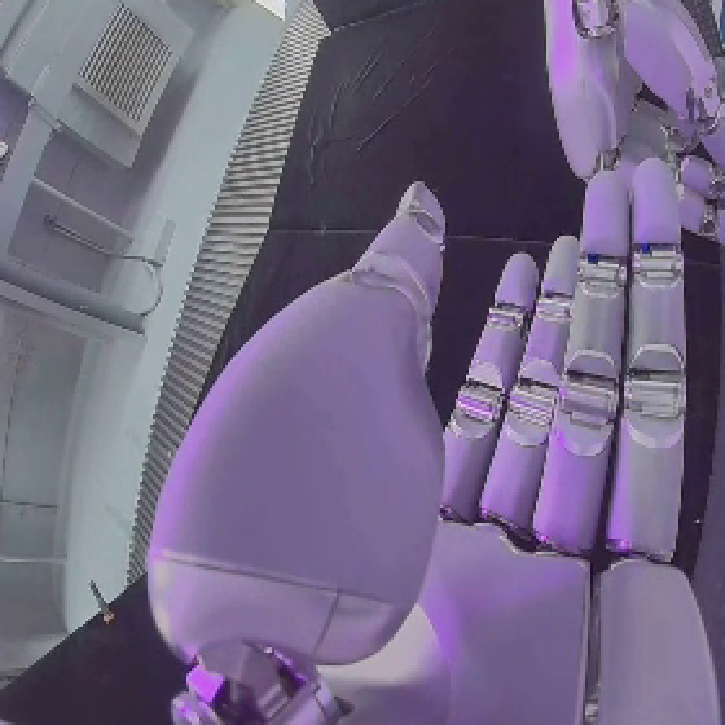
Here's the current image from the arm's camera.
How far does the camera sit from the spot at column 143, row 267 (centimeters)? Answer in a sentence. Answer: The spot at column 143, row 267 appears at a camera distance of 169.0 centimeters.
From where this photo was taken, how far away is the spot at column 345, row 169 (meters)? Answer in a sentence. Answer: The spot at column 345, row 169 lies at roughly 0.948 meters from the camera.
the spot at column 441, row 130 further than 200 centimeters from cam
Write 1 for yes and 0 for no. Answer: 0
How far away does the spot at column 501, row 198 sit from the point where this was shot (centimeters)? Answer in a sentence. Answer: The spot at column 501, row 198 is at a depth of 68.7 centimeters.
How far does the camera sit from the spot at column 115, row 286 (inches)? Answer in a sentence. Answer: The spot at column 115, row 286 appears at a camera distance of 73.0 inches.
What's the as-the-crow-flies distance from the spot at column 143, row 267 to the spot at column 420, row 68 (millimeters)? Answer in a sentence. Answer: Going straight from the spot at column 143, row 267 to the spot at column 420, row 68 covers 1625 millimeters.
